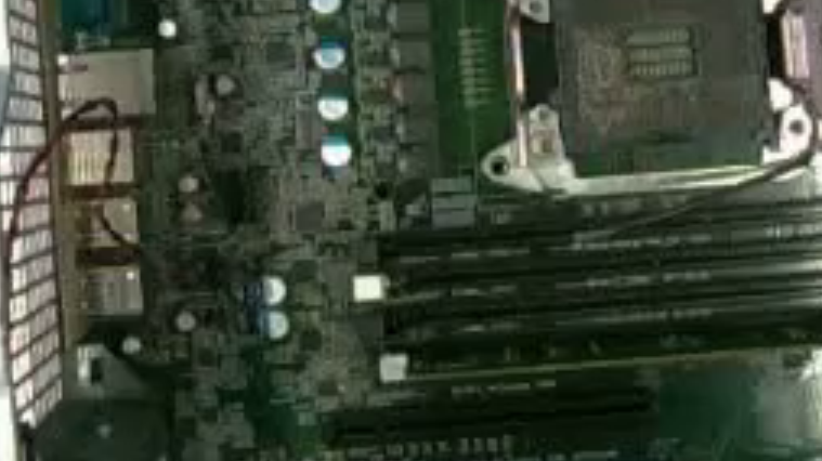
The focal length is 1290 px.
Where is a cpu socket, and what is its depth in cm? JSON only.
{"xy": [648, 73], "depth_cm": 35.8}
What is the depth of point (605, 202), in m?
0.357
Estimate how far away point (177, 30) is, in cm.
34.9
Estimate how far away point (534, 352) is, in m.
0.354
